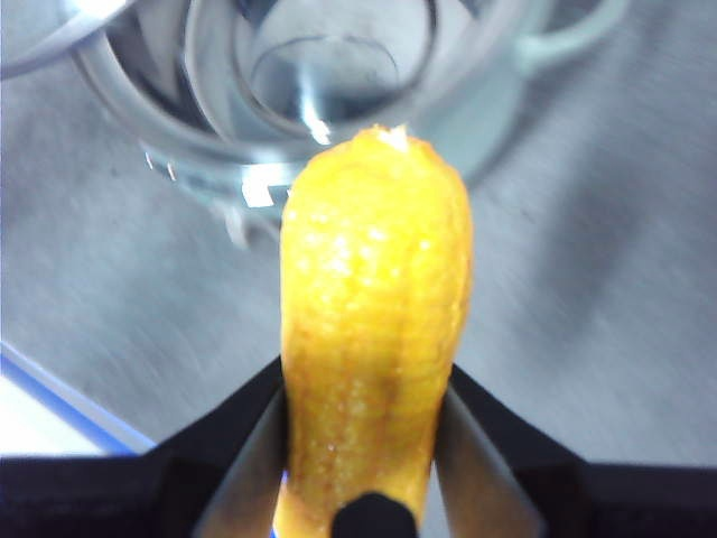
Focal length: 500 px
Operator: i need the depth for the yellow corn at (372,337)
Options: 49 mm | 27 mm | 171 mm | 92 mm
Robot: 92 mm
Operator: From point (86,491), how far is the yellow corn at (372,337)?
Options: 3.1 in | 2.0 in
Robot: 2.0 in
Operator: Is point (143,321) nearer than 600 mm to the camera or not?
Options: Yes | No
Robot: Yes
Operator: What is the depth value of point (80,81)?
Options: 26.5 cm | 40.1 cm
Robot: 40.1 cm
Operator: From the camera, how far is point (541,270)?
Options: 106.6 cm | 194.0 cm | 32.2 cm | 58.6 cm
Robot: 32.2 cm
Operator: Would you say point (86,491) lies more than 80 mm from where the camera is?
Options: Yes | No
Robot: No
